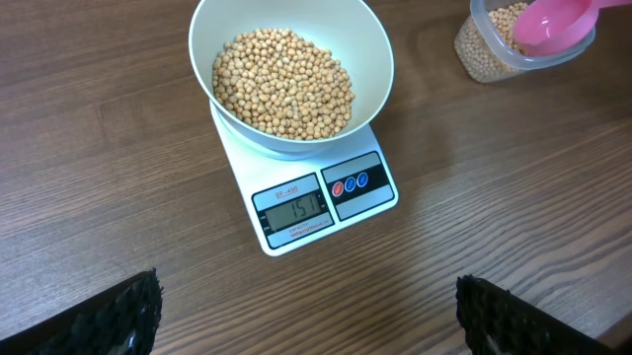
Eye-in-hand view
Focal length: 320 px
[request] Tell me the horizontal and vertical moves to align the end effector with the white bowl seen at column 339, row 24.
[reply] Right 2.1 cm / up 7.0 cm.
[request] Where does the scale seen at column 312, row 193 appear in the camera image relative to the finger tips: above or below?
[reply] Above.
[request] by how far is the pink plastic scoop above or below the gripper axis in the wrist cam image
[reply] Up 7.4 cm.
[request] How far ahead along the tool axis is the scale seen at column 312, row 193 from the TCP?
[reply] 20.6 cm.
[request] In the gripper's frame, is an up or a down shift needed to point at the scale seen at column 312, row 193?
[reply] Down.
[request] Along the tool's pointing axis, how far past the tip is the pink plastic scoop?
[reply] 32.4 cm.
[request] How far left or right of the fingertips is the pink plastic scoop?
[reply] Right 26.6 cm.
